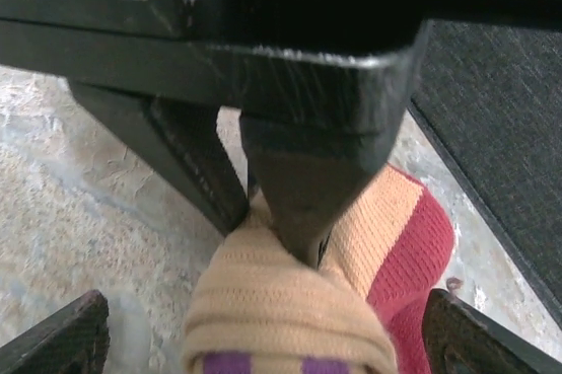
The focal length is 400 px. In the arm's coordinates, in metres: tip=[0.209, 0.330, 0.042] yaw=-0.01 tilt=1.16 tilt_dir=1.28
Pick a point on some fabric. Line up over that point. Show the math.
Fabric: pixel (284, 334)
Going straight down, the gripper lands at: (266, 312)
Gap right in the image ≈ -0.001 m
Gap up in the image ≈ -0.007 m
Image right, in the arm's axes = (cos(yaw), sin(yaw)) = (cos(-0.01), sin(-0.01)) = (1.000, -0.010)
Image up, in the arm's axes = (-sin(yaw), cos(yaw)) = (0.010, 1.000)
Move = gap right * image right + gap up * image up = -0.001 * (1.000, -0.010) + (-0.007) * (0.010, 1.000) = (-0.001, -0.007) m
Target = tip + move = (0.209, 0.330) + (-0.001, -0.007) = (0.208, 0.323) m
Length of the move = sqrt((-0.001)^2 + (-0.007)^2) = 0.007 m
Lined up before the move (within 0.02 m)? 0.007 < 0.02, so yes
